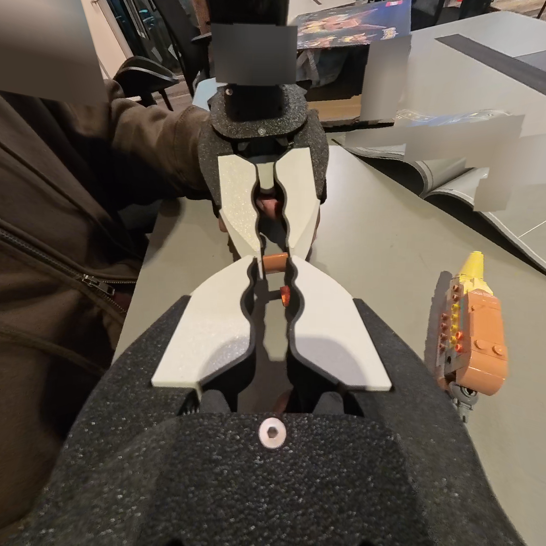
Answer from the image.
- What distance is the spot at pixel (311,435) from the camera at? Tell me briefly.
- Around 2.0 inches.
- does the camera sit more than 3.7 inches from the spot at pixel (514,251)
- yep
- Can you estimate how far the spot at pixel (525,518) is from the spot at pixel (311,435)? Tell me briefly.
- Just about 6.7 inches.
